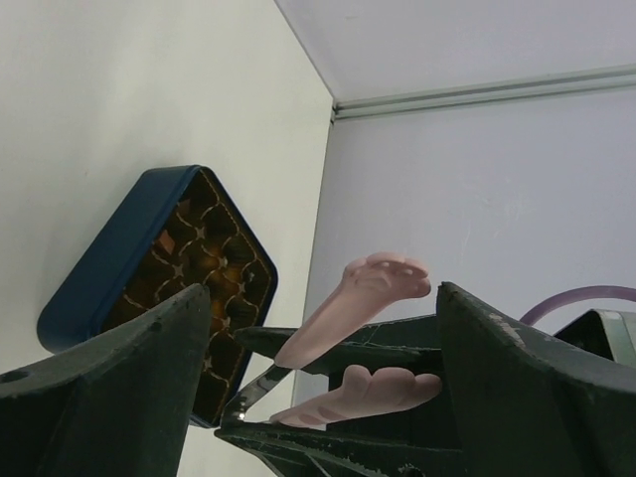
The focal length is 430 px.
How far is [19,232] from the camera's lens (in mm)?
293

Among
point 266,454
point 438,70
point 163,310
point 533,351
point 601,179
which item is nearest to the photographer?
point 533,351

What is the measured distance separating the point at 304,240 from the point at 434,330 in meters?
0.494

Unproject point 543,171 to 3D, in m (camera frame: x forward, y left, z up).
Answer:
(0.707, -0.377, 0.112)

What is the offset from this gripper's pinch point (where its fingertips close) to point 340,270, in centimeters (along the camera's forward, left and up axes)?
(64.2, -4.0, -4.0)

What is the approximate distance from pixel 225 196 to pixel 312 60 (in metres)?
0.454

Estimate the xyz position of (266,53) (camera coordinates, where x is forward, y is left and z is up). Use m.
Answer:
(0.594, 0.070, 0.256)

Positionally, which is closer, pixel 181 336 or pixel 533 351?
pixel 533 351

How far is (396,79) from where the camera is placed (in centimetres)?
78.6

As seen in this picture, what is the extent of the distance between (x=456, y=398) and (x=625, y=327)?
3.69 inches

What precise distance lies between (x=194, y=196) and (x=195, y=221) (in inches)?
0.93

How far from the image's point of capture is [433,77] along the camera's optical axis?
76.7 centimetres

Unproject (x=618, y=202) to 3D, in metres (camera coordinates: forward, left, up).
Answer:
(0.649, -0.466, 0.056)

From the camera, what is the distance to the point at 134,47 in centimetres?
38.4

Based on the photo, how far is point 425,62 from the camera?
29.01 inches

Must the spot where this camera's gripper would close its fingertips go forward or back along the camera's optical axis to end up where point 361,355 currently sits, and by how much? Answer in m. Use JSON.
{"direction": "forward", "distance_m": 0.047}

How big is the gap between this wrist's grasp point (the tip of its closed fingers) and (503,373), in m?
0.069

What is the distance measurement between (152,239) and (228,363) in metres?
0.163

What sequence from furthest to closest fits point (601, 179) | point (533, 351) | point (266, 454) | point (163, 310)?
1. point (601, 179)
2. point (266, 454)
3. point (163, 310)
4. point (533, 351)

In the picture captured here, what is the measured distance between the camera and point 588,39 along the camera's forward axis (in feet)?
2.137

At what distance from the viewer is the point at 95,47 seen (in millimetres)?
349

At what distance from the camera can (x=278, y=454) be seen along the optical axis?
0.583ft

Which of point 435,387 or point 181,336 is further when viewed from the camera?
point 435,387

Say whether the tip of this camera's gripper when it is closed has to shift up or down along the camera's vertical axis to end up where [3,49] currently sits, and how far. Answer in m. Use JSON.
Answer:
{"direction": "up", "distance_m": 0.144}

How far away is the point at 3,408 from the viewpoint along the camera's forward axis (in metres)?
0.056

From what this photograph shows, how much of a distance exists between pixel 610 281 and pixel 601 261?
3.2 centimetres

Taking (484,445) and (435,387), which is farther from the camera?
(435,387)
